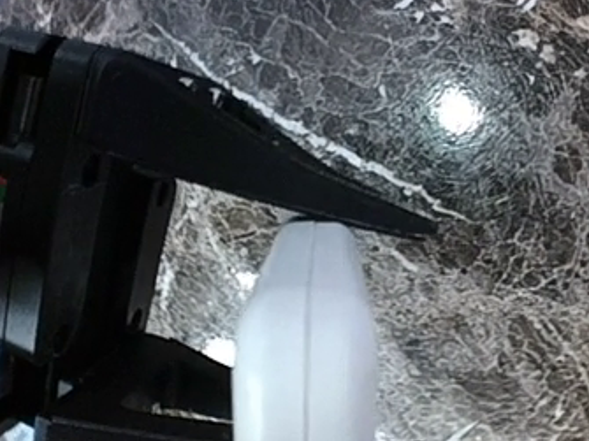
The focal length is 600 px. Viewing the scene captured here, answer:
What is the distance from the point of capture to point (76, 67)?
112mm

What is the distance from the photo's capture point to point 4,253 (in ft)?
0.391

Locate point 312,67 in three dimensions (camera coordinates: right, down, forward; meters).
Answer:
(0.010, -0.090, 0.348)

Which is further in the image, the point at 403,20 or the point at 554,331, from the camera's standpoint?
the point at 403,20

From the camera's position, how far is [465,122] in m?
0.294

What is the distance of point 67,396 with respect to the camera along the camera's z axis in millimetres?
135

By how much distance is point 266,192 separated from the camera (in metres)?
0.119

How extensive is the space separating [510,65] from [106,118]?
0.234 metres

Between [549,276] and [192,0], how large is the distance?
30.8cm

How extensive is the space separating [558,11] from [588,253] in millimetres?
125

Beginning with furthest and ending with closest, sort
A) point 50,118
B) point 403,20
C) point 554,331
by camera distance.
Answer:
point 403,20 → point 554,331 → point 50,118

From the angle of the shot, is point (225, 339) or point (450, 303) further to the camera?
point (225, 339)

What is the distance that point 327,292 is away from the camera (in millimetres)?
70

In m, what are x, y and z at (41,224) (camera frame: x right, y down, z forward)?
(-0.052, 0.001, 0.117)

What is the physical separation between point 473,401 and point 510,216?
8.9 cm

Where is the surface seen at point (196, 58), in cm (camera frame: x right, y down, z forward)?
(-6.8, -11.0, 39.9)

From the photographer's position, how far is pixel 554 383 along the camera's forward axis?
0.249m

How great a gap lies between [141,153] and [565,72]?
0.233m

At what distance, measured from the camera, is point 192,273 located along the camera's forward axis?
1.191ft

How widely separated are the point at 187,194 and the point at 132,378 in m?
0.232

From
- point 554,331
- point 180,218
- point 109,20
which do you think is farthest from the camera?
point 109,20

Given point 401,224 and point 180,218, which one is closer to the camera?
point 401,224

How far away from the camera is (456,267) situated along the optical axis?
0.283 m
